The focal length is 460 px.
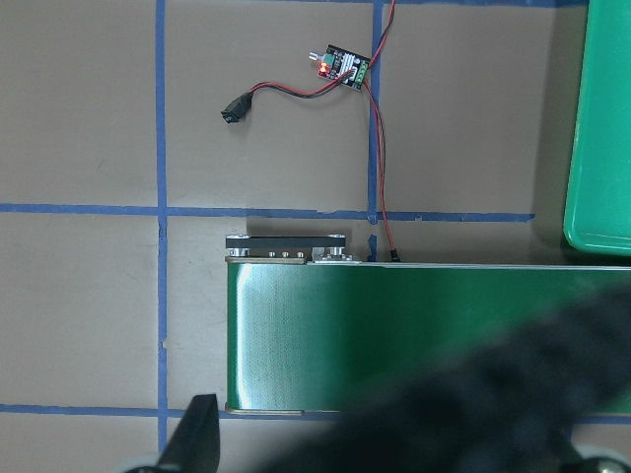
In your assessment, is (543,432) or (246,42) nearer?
(543,432)

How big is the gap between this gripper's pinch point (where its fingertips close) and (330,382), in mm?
313

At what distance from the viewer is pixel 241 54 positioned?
0.51 m

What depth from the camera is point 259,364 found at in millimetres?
459

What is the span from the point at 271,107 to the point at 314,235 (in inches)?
5.92

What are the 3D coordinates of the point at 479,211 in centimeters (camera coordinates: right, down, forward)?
(18.3, -3.1, 52.0)

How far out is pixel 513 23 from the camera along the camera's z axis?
0.50 meters

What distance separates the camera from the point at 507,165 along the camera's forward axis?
0.52 m

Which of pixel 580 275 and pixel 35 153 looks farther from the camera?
pixel 35 153

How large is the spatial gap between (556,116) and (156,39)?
0.45 metres

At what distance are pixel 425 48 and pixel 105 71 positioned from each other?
1.173ft

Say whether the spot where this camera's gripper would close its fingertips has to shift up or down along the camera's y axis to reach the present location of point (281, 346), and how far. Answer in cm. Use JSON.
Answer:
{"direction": "down", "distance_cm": 5.1}

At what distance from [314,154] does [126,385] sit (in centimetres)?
34.7

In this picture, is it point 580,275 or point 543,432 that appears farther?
point 580,275

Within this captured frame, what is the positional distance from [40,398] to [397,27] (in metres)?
0.59

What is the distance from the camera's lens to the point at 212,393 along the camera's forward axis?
535mm

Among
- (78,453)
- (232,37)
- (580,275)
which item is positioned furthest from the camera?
(78,453)

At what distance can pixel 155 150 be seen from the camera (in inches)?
20.32

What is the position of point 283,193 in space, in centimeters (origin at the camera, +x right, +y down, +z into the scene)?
(-3.9, -5.1, 51.9)

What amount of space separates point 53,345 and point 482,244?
20.11 inches

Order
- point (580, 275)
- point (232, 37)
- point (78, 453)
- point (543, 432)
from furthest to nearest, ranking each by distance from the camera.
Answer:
point (78, 453) > point (232, 37) > point (580, 275) > point (543, 432)

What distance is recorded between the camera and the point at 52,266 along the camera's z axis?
1.727 feet

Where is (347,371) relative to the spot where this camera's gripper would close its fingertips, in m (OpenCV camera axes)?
(0.017, 0.077, 0.300)

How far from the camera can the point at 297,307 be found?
455 mm

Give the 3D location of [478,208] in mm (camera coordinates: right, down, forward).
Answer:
(182, -34, 520)

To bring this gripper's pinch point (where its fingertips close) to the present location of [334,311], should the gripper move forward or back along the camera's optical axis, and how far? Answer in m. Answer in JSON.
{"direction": "forward", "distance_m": 0.296}

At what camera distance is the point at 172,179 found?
0.52 meters
